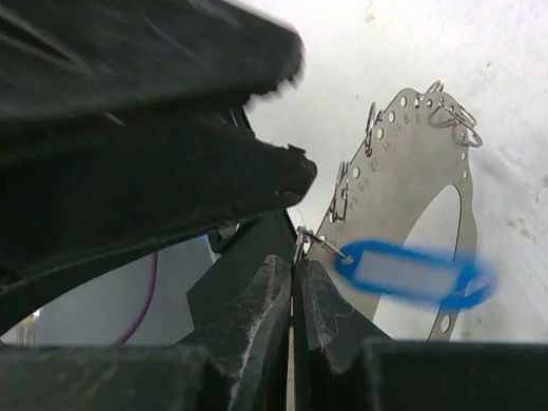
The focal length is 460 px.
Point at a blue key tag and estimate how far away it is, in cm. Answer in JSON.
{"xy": [427, 278], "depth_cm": 18.9}
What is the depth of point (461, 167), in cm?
21.0
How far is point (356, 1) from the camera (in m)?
0.36
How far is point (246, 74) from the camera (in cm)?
7.9
